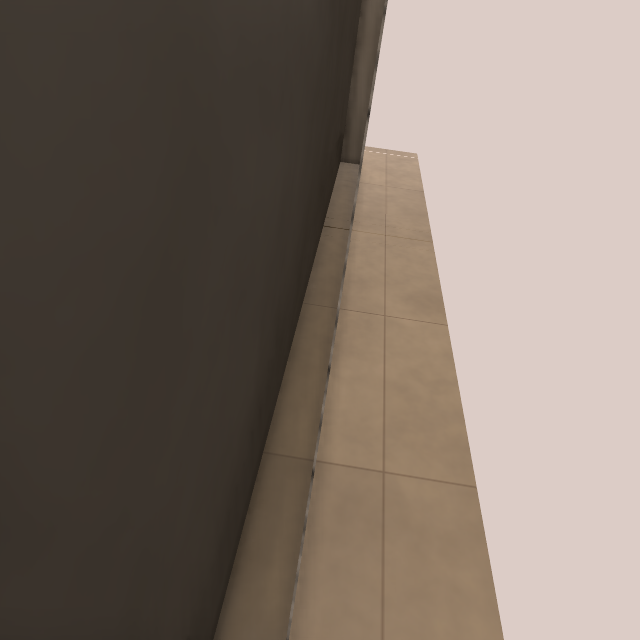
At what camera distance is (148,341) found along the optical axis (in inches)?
11.55

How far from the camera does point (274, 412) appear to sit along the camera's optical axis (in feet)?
3.733

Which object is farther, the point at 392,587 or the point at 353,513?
the point at 353,513

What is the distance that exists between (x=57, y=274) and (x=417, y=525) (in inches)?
35.62

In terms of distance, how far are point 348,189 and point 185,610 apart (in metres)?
2.141

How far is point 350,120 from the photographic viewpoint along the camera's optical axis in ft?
8.614

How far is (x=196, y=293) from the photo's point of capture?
0.377 metres

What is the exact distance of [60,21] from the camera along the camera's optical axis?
16.8 cm

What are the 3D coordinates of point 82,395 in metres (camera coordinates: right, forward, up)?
(-0.110, 0.223, -0.035)

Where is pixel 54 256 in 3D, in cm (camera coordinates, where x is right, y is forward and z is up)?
(-10.2, 18.5, 2.4)

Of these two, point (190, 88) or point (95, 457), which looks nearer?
point (95, 457)

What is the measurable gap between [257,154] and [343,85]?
1.578 m

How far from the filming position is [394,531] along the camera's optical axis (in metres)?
0.922

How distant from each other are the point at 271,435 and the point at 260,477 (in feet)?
0.371

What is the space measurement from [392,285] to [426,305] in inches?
5.84

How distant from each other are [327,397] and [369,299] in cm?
49.2

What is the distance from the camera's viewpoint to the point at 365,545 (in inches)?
35.16

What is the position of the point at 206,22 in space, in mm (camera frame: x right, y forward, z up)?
(-72, 308, 189)

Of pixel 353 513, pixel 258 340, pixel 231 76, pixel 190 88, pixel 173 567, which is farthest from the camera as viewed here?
pixel 353 513

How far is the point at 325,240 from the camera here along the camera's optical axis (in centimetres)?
191.2

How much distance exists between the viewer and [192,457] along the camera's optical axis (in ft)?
1.453

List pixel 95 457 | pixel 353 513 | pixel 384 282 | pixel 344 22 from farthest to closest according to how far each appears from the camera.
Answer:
pixel 384 282 → pixel 344 22 → pixel 353 513 → pixel 95 457

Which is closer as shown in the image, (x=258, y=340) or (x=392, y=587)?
(x=258, y=340)
